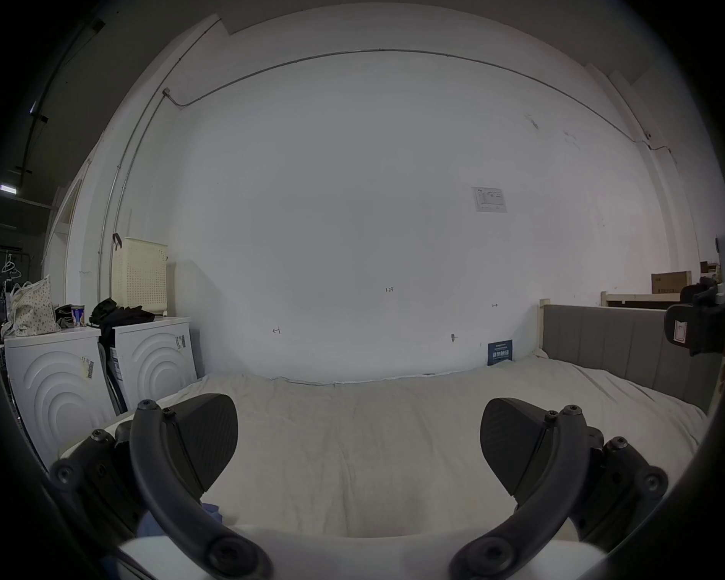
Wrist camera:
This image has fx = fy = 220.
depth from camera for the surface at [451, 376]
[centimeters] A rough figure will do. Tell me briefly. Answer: The distance from the camera to the surface at [451, 376] is 99 cm.
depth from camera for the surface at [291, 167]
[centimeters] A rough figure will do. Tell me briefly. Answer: The distance from the camera to the surface at [291, 167] is 119 cm.
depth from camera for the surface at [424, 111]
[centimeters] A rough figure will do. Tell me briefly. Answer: The distance from the camera to the surface at [424, 111] is 115 cm.
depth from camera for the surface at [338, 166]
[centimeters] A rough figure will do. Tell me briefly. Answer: The distance from the camera to the surface at [338, 166] is 118 cm.
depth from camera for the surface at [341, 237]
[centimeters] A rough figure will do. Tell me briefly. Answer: The distance from the camera to the surface at [341, 237] is 117 cm.
